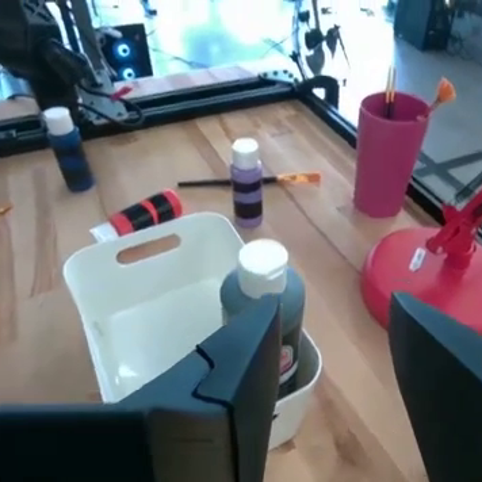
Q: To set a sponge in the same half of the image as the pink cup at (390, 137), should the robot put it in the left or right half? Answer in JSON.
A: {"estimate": "right"}
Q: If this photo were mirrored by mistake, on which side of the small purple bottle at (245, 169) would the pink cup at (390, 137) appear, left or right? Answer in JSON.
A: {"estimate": "left"}
